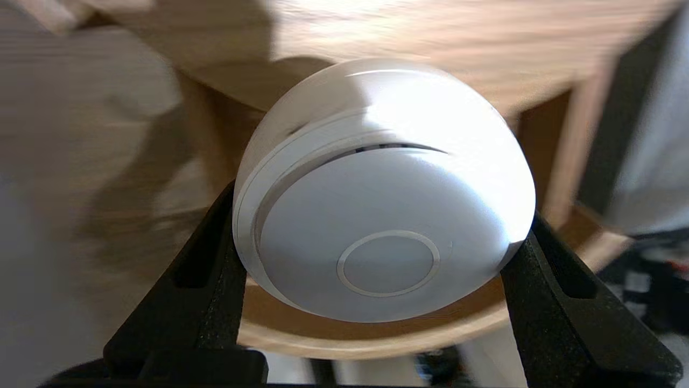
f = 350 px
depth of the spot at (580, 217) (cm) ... 27.9
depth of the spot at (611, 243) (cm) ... 27.0
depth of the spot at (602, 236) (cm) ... 27.2
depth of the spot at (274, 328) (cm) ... 25.0
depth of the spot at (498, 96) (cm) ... 20.4
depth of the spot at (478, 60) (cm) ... 19.1
